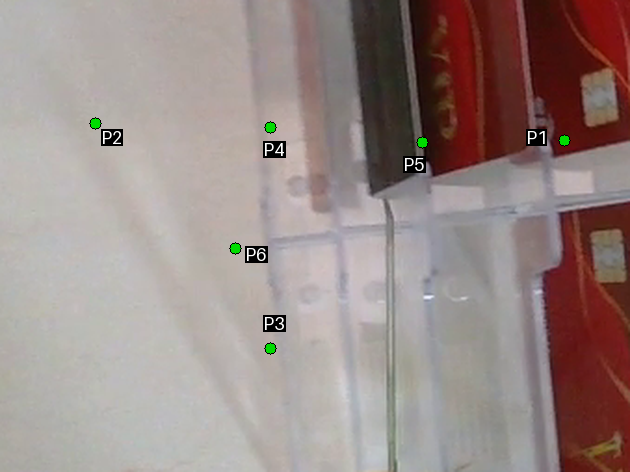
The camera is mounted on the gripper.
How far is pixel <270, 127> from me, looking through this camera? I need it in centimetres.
approx. 25.1 centimetres

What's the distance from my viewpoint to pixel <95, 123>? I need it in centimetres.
approx. 26.2 centimetres

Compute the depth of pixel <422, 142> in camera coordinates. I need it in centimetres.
approx. 18.8 centimetres

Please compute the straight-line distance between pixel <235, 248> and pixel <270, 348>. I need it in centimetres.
approx. 3.6 centimetres

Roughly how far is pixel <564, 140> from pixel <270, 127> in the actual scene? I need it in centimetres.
approx. 11.9 centimetres

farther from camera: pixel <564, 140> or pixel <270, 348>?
pixel <270, 348>

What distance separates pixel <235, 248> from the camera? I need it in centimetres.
approx. 25.3 centimetres

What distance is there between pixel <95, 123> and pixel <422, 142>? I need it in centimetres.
approx. 12.8 centimetres

